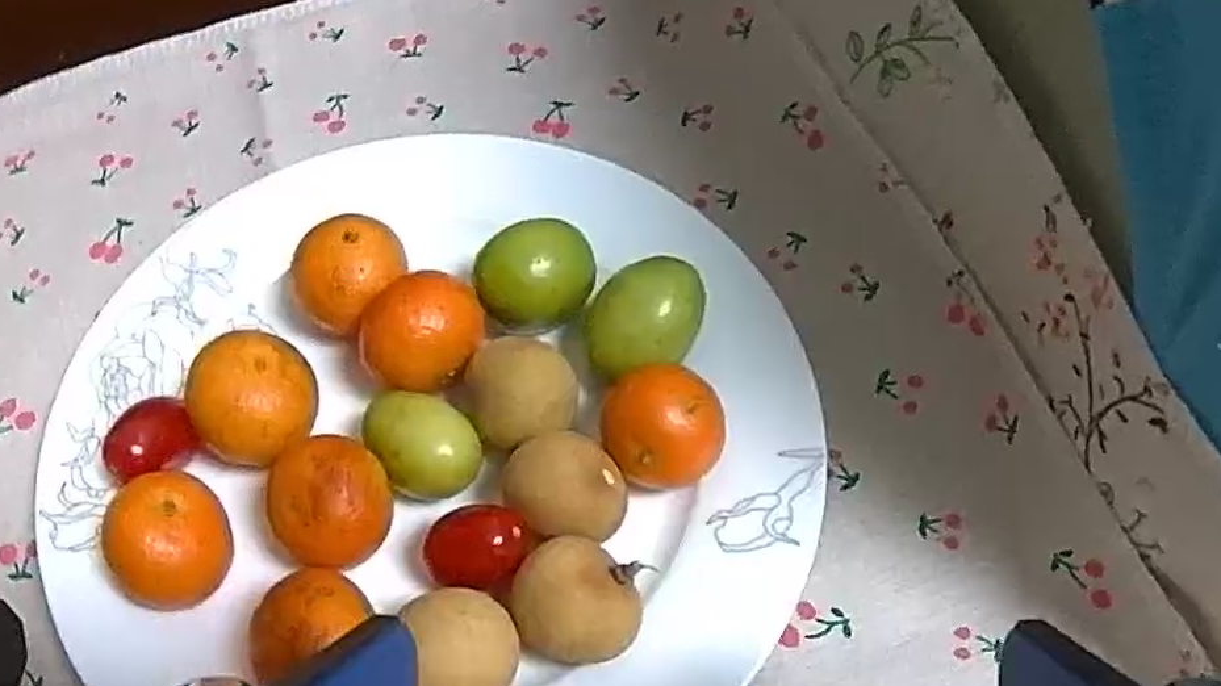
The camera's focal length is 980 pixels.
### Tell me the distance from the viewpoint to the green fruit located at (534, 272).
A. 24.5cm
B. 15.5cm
A. 24.5cm

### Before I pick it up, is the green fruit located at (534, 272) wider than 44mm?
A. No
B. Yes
A. No

